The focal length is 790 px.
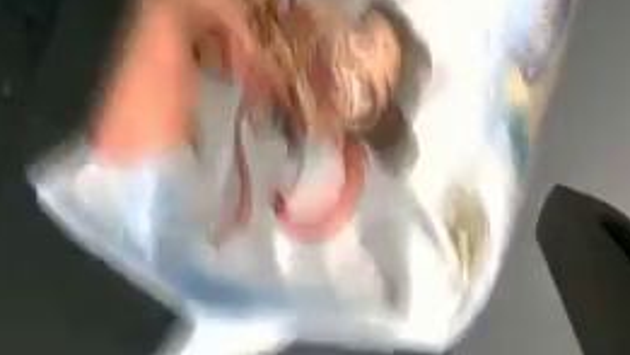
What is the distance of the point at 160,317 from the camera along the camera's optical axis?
0.783 feet

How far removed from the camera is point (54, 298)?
24.8 centimetres

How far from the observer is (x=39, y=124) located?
264 millimetres

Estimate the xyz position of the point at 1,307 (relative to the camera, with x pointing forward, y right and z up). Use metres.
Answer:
(0.253, -0.105, -0.043)

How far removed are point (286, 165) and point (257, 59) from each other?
1.7cm

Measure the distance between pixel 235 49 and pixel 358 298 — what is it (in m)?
0.04

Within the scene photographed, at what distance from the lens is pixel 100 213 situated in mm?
130

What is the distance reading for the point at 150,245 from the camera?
0.421 ft

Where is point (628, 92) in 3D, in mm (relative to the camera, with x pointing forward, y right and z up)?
(221, 78, 21)

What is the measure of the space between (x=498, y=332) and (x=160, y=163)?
12.1 centimetres

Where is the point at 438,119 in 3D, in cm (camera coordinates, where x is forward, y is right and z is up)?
(12.8, 1.8, 0.9)

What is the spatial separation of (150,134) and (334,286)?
3.8 cm

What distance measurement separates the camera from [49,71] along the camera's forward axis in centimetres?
26.6

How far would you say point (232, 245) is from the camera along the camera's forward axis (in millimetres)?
126

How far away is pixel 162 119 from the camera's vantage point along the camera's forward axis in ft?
0.42

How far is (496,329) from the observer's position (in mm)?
216

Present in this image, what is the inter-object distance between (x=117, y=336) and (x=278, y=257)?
0.13 meters
